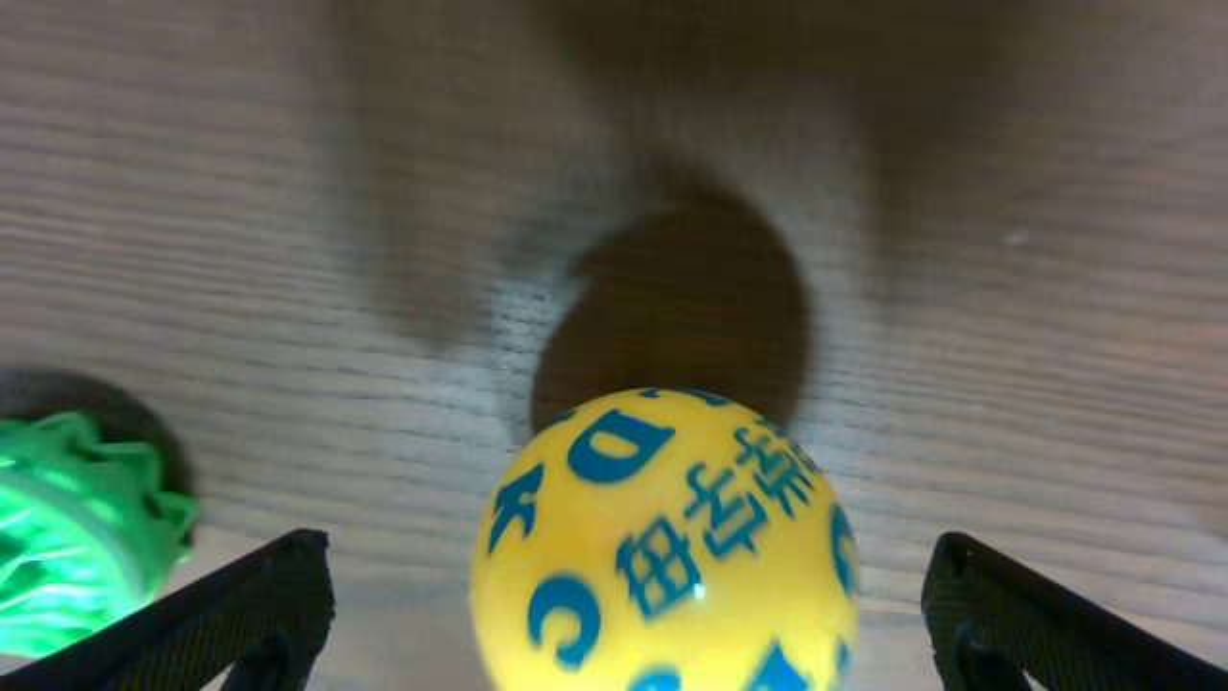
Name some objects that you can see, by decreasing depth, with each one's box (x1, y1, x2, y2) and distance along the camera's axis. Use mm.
- green plastic toy: [0, 413, 198, 658], 123 mm
- yellow ball: [470, 390, 858, 691], 81 mm

